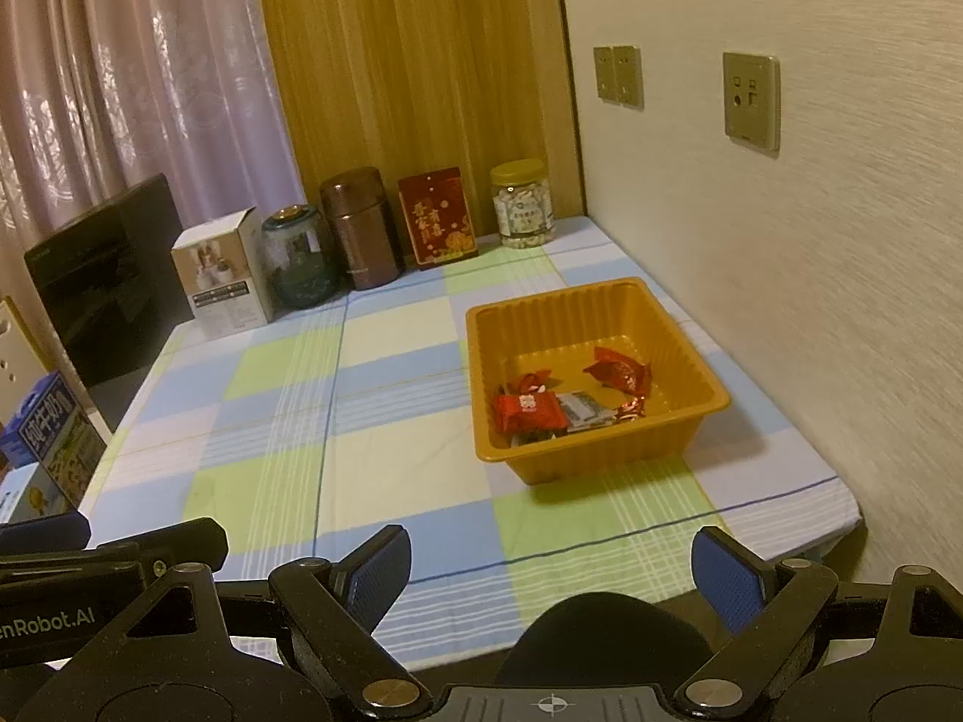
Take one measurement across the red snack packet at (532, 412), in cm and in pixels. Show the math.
Real span ≈ 6.3 cm
Edges: (495, 416), (562, 410)
Apparent span = √((562 - 495)² + (416 - 410)²) = 67 px
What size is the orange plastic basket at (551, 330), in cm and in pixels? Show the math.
Real span ≈ 21.6 cm
Edges: (472, 401), (700, 356)
Apparent span = √((700 - 472)² + (401 - 356)²) = 232 px
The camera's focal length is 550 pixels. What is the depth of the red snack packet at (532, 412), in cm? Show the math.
Depth = focal length × real span / apparent span = 550 × 6.3 / 67 = 51.7 cm
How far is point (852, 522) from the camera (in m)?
0.406
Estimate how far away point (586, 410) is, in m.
0.510
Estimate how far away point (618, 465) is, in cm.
49.4
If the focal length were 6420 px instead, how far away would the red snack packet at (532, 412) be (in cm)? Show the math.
Depth = focal length × real span / apparent span = 6420 × 6.3 / 67 = 603.7 cm
